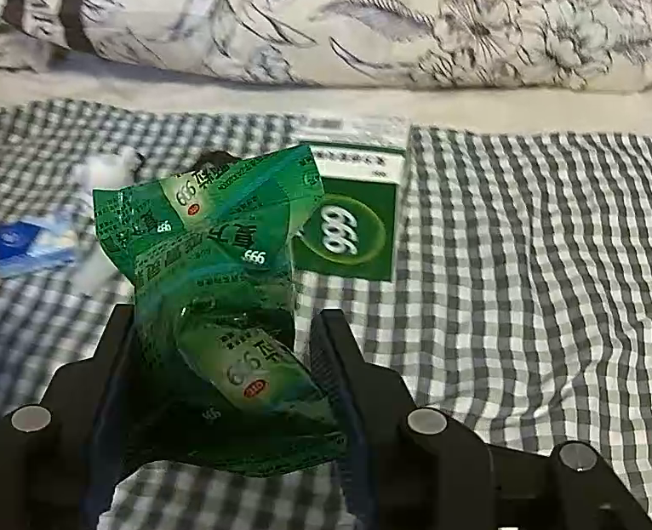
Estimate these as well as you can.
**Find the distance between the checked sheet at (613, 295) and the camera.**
35.8 cm

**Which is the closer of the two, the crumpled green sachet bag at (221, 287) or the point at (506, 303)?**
the crumpled green sachet bag at (221, 287)

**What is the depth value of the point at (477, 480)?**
7.2 cm

